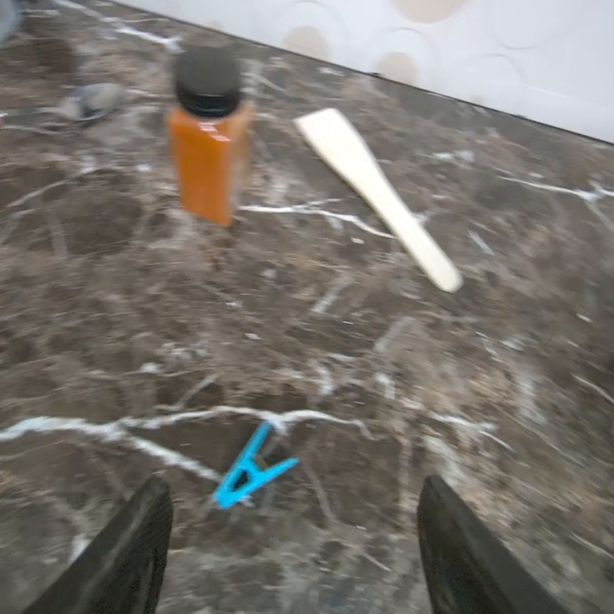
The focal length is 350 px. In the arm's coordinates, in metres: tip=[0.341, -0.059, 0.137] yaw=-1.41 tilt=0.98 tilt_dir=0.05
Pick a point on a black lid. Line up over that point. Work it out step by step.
Black lid: pixel (208, 81)
Going straight down, the gripper lands at: (255, 501)
Error right in the image ≈ -0.045 m
Error up in the image ≈ 0.193 m
Image right, in the arm's axes = (cos(yaw), sin(yaw)) = (cos(-1.41), sin(-1.41)) = (0.160, -0.987)
Image up, in the arm's axes = (-sin(yaw), cos(yaw)) = (0.987, 0.160)
Move = error right * image right + error up * image up = -0.045 * (0.160, -0.987) + 0.193 * (0.987, 0.160) = (0.183, 0.075) m
Goal = tip + move = (0.341, -0.059) + (0.183, 0.075) = (0.524, 0.016) m
Distance to move = sqrt(0.183^2 + 0.075^2) = 0.198 m
Lined up before the move (within 0.02 m)? 0.198 >= 0.02, so no
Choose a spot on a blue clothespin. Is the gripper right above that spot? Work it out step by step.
Blue clothespin: pixel (250, 473)
Going straight down, the gripper lands at: (255, 501)
Error right in the image ≈ -0.005 m
Error up in the image ≈ 0.013 m
Image right, in the arm's axes = (cos(yaw), sin(yaw)) = (cos(-1.41), sin(-1.41)) = (0.160, -0.987)
Image up, in the arm's axes = (-sin(yaw), cos(yaw)) = (0.987, 0.160)
Move = error right * image right + error up * image up = -0.005 * (0.160, -0.987) + 0.013 * (0.987, 0.160) = (0.012, 0.007) m
Goal = tip + move = (0.341, -0.059) + (0.012, 0.007) = (0.353, -0.052) m
Distance to move = sqrt(0.012^2 + 0.007^2) = 0.014 m
Lined up (within 0.02 m)? 0.014 < 0.02, so yes
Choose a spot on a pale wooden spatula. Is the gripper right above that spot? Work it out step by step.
Pale wooden spatula: pixel (376, 192)
Going straight down, the gripper lands at: (255, 501)
Error right in the image ≈ 0.099 m
Error up in the image ≈ 0.233 m
Image right, in the arm's axes = (cos(yaw), sin(yaw)) = (cos(-1.41), sin(-1.41)) = (0.160, -0.987)
Image up, in the arm's axes = (-sin(yaw), cos(yaw)) = (0.987, 0.160)
Move = error right * image right + error up * image up = 0.099 * (0.160, -0.987) + 0.233 * (0.987, 0.160) = (0.246, -0.060) m
Goal = tip + move = (0.341, -0.059) + (0.246, -0.060) = (0.587, -0.119) m
Distance to move = sqrt(0.246^2 + (-0.060)^2) = 0.253 m
Lined up (within 0.02 m)? 0.253 >= 0.02, so no
